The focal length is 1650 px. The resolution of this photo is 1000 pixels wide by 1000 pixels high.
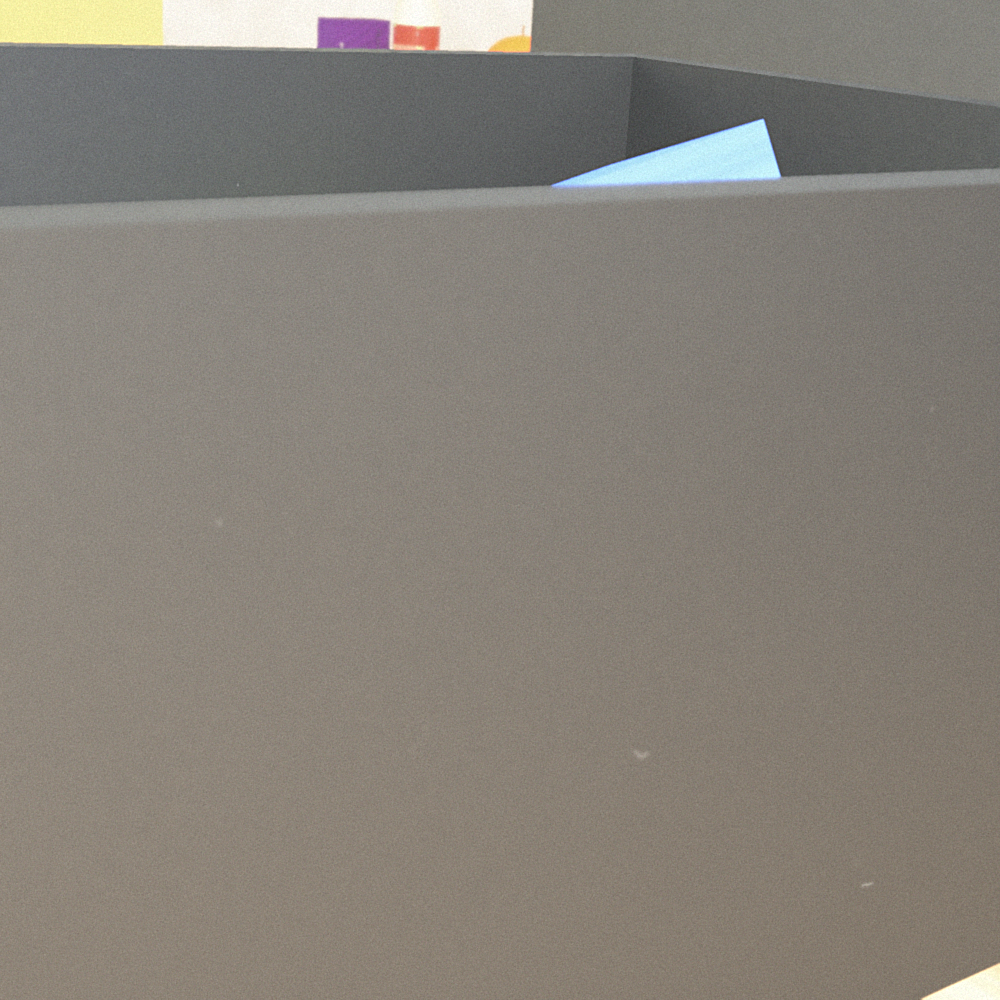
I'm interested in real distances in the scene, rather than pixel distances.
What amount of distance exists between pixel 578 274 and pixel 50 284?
5.5 cm

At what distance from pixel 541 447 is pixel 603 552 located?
0.016 m

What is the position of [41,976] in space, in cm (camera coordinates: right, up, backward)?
(-4.3, -4.4, -15.3)

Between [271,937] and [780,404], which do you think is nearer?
[271,937]

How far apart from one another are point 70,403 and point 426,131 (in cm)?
24.7

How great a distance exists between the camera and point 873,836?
22.4cm

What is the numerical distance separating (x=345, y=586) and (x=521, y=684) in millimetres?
27

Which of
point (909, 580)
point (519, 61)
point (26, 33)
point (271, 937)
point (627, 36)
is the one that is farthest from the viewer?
point (26, 33)

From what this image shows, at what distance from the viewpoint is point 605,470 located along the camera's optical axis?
17.6 cm

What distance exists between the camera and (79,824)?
0.151 meters

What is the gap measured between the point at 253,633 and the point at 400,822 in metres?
0.031

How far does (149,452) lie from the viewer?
0.144 meters

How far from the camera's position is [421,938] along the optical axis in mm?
180

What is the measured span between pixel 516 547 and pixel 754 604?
0.038 metres

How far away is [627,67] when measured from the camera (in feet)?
1.312

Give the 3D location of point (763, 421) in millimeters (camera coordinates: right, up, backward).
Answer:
(30, 9, -188)

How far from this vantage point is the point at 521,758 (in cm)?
18.1

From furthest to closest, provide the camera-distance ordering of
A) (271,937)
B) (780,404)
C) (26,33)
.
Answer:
(26,33) → (780,404) → (271,937)

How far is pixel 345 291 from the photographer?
0.150 meters

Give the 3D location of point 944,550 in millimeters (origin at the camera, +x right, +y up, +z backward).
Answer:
(58, -7, -214)

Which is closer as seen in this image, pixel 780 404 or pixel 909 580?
pixel 780 404

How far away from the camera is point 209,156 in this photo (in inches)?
13.53

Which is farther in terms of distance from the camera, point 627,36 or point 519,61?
point 627,36
